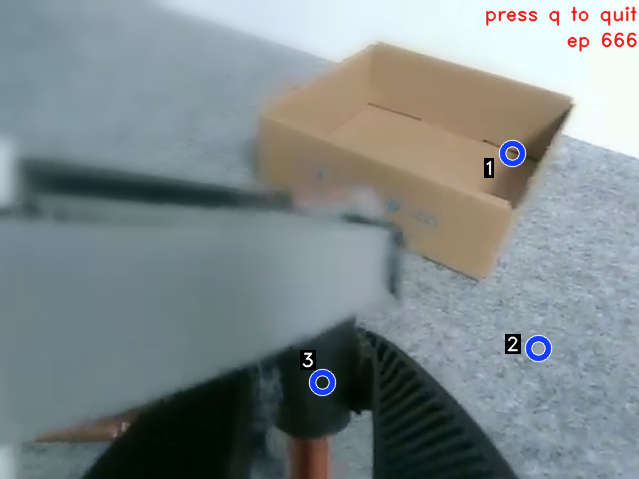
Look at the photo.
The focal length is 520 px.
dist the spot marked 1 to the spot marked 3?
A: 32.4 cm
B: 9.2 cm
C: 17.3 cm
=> A
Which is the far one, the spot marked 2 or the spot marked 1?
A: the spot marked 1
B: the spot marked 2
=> A
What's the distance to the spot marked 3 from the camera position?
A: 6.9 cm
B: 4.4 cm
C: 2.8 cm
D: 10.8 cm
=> D
